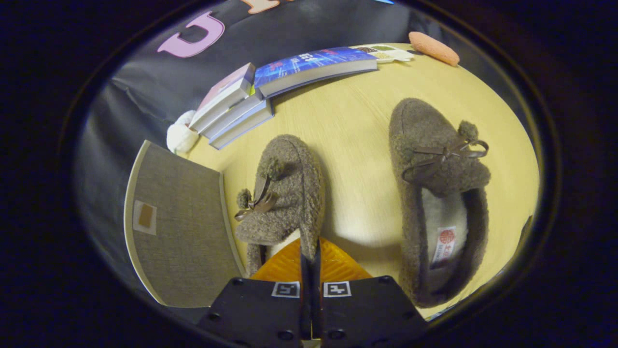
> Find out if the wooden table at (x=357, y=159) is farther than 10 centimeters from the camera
yes
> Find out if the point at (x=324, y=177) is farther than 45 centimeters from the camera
no
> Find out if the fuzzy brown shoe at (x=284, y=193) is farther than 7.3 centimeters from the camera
yes
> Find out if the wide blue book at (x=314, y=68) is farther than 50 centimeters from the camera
no
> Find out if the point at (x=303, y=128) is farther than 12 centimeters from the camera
yes
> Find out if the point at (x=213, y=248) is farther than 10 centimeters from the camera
yes
